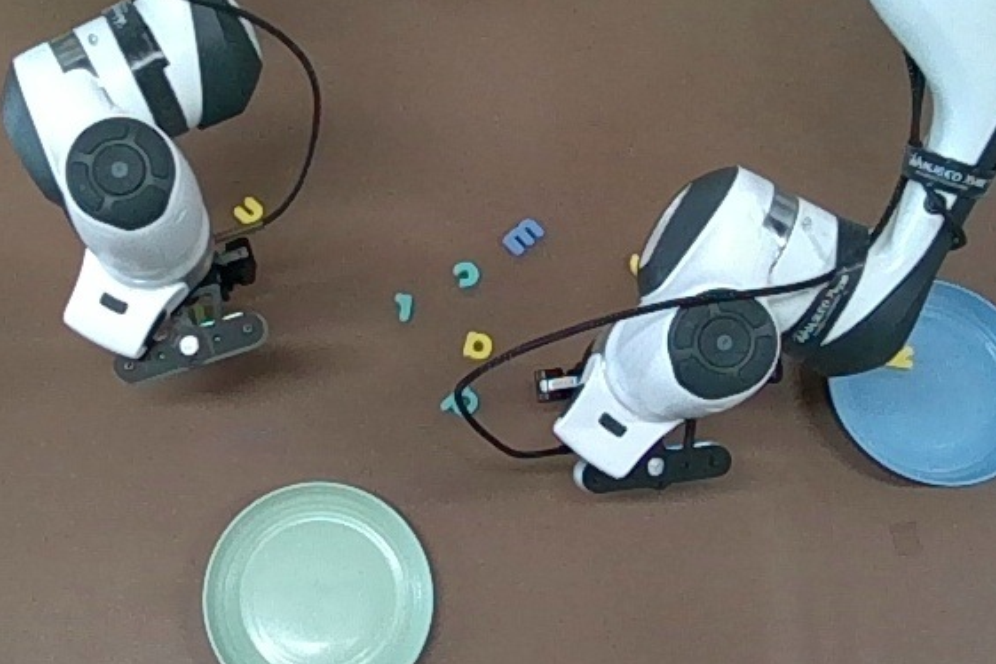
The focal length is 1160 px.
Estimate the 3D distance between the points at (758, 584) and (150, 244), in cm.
64.1
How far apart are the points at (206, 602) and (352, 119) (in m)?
0.502
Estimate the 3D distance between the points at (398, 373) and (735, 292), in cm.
42.7
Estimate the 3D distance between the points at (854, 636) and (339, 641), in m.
0.452
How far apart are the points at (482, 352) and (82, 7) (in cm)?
56.1
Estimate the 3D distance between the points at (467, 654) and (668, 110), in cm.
58.3
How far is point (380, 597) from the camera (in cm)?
103.0
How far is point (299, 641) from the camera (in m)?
1.014
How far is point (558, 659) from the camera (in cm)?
101.8
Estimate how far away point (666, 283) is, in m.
0.776
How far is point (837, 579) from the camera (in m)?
1.031
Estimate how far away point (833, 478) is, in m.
1.066
